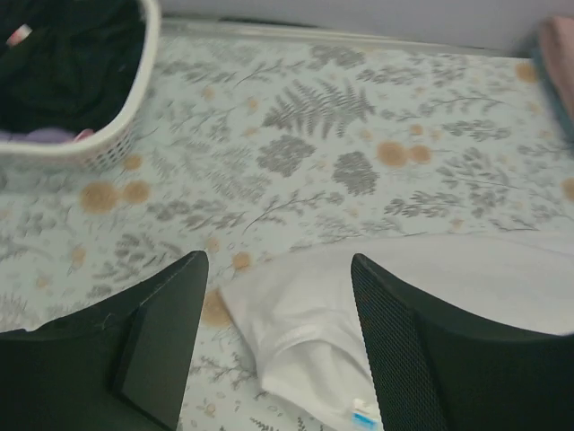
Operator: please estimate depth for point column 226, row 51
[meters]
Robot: about 0.481 m
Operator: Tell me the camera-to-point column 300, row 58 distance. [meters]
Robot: about 0.494 m
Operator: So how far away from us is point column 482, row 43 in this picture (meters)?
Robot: about 0.561 m
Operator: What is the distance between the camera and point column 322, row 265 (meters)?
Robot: about 0.392 m
